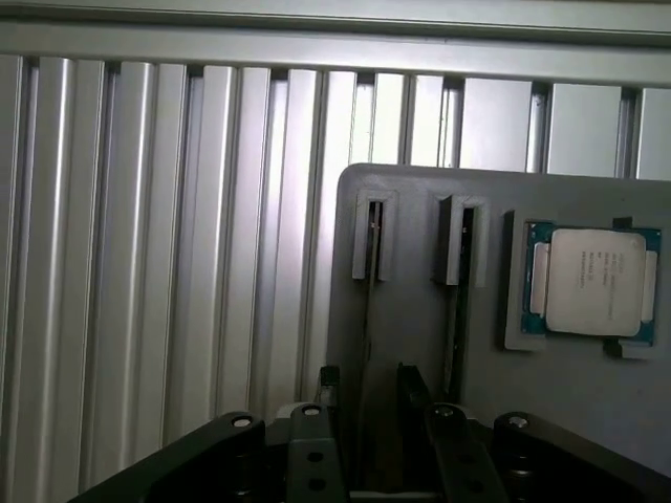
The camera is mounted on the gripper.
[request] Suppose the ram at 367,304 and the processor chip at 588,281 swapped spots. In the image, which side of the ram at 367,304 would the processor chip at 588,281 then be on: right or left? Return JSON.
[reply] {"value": "left"}
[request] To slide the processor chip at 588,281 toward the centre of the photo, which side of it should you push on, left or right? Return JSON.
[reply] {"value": "right"}
